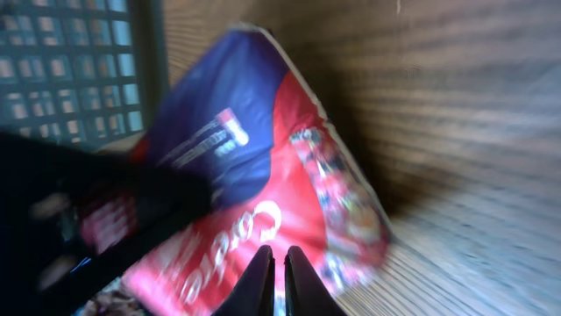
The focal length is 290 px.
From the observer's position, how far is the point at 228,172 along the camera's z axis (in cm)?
13.2

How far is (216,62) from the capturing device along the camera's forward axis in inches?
4.69

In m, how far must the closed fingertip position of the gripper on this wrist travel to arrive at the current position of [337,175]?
0.042

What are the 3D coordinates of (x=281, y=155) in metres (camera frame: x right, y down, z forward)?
(0.002, 0.000, 0.120)

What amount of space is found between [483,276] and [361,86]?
103 mm

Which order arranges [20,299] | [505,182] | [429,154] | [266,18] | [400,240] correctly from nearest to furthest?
[20,299], [505,182], [429,154], [400,240], [266,18]

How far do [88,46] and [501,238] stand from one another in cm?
40.3

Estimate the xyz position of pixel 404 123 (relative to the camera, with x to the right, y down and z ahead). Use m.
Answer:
(0.060, -0.016, 0.135)

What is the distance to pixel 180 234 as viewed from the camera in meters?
0.148

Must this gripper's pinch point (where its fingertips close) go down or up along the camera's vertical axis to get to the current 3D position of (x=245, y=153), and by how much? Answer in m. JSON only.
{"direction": "up", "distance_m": 0.036}

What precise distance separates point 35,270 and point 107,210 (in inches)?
1.16

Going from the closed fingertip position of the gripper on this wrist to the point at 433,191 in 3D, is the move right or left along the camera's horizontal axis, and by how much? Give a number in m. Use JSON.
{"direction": "right", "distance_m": 0.072}

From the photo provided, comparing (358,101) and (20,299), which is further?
(358,101)

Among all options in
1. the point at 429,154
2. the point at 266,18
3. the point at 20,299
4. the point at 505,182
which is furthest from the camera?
the point at 266,18

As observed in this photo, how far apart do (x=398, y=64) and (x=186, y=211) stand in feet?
0.403

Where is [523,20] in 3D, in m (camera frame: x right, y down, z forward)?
(0.083, -0.046, 0.095)

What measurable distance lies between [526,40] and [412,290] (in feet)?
0.405

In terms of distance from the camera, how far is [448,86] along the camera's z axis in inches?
4.61

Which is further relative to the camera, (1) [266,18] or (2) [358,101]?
(1) [266,18]

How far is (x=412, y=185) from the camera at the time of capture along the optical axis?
0.138 meters

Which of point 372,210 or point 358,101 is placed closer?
point 372,210

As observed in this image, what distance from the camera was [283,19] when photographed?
0.616 feet

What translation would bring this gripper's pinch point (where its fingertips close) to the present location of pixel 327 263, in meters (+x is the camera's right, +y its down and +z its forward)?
(0.022, 0.011, 0.028)

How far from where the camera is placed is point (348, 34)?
0.493 ft

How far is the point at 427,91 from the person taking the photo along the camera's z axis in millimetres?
124

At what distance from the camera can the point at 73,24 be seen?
0.306 m

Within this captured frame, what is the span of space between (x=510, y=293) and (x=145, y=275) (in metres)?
0.169
